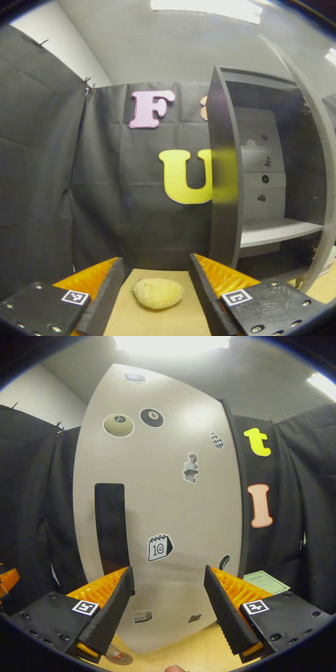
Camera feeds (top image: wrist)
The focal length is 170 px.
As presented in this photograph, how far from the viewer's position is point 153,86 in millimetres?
1094

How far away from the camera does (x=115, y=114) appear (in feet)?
3.289

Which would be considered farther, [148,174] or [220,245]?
[148,174]

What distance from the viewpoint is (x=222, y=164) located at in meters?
0.554

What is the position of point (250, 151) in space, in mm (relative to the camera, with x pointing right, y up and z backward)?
(404, 93, -731)

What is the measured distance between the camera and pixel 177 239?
0.797 m

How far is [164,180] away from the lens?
872 millimetres

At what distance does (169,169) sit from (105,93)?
841 millimetres

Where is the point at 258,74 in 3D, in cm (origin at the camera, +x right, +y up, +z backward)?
(36.6, 42.4, -47.7)

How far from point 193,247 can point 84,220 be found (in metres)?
0.642

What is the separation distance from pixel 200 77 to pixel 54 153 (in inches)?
104.29

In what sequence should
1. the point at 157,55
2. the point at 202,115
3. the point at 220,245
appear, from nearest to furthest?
the point at 220,245, the point at 202,115, the point at 157,55

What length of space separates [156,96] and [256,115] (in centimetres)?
67.7

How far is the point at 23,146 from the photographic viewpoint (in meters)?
0.539

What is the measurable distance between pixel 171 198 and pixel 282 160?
2.079 ft

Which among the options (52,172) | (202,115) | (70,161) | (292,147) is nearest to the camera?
(292,147)

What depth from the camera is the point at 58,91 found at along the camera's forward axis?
77.1 centimetres

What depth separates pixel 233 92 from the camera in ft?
1.909

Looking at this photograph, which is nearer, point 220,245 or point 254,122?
point 220,245

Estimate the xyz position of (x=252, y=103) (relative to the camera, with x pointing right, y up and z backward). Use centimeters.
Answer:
(43.6, 37.5, -69.9)

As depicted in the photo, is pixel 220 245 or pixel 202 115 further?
pixel 202 115

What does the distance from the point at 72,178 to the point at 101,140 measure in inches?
12.72

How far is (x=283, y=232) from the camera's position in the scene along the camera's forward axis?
1.379 feet
